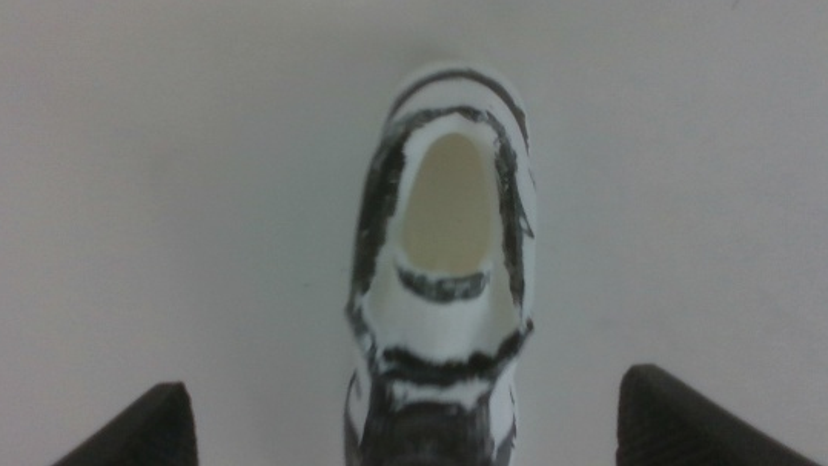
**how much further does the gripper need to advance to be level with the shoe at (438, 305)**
6.1 cm.

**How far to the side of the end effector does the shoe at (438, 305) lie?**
Right by 0.9 cm.

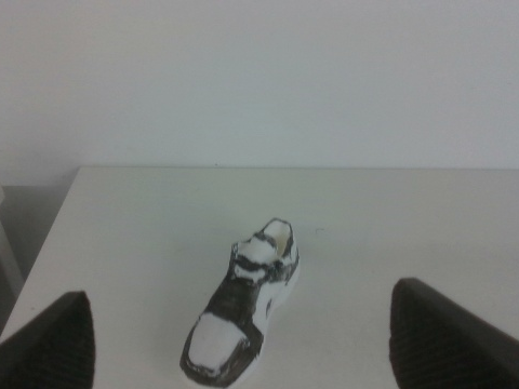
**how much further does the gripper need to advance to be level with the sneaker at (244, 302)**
21.7 cm.

